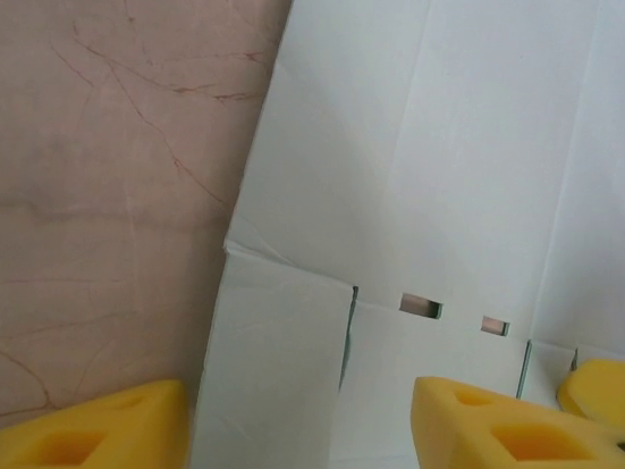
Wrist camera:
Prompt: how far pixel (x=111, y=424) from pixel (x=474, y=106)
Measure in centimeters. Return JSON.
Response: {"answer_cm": 13.6}

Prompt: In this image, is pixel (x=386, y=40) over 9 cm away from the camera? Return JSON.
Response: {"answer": true}

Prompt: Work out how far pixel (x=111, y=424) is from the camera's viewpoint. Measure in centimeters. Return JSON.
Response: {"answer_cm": 7.0}

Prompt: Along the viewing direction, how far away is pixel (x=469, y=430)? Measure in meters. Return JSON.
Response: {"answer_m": 0.068}

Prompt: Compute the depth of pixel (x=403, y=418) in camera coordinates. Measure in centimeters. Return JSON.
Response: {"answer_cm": 13.3}

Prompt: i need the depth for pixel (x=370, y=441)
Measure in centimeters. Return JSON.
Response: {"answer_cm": 12.4}

